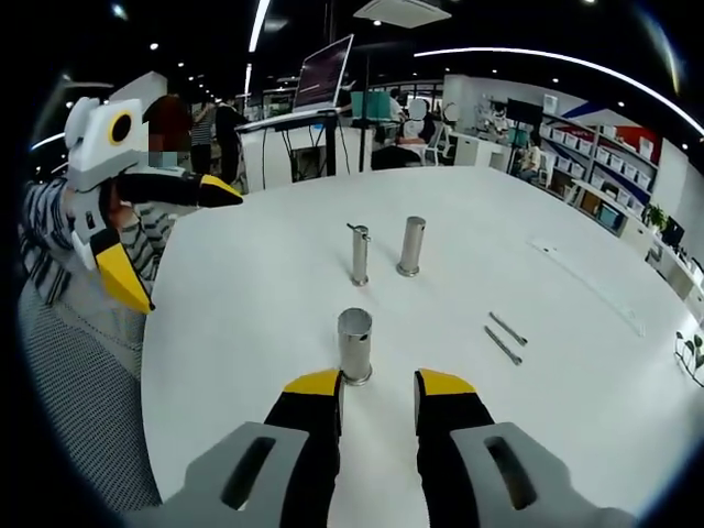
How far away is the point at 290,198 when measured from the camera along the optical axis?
0.433m

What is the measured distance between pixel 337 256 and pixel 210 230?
0.800ft

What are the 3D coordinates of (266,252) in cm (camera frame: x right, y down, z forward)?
(-12.9, -2.2, 28.4)

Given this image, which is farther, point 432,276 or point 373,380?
point 432,276

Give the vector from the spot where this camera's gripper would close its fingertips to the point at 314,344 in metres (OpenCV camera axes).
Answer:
(-0.047, 0.000, 0.056)

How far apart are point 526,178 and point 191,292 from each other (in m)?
4.251

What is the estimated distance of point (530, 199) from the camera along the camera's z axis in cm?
57.1

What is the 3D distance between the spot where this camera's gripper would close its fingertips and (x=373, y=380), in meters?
0.039

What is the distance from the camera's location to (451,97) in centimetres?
421.0

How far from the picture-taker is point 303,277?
24.7 cm

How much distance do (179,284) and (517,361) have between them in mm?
381

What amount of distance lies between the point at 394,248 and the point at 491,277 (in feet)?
0.427

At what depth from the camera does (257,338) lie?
0.595 feet

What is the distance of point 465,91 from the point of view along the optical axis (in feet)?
12.933

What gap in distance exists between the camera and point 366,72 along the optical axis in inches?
48.82

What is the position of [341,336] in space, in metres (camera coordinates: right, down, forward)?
(-0.013, 0.036, 0.123)

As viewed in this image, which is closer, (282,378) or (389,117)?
(282,378)

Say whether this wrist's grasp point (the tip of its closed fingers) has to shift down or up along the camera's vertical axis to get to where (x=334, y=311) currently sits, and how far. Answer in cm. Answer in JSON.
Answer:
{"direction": "up", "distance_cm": 2.2}

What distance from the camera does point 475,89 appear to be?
3.765m

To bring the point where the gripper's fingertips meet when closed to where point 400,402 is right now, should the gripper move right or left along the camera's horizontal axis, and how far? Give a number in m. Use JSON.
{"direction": "right", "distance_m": 0.020}

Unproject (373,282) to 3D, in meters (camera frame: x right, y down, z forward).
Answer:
(0.008, 0.014, 0.247)

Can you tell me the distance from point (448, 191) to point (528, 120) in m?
3.605

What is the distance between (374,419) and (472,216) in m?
0.390

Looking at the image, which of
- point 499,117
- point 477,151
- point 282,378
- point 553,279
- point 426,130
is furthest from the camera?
point 499,117

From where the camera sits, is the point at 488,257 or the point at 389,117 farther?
the point at 389,117

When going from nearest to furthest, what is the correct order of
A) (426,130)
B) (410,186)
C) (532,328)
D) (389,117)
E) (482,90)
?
(532,328) → (410,186) → (389,117) → (426,130) → (482,90)

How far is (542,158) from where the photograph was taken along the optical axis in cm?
304.0
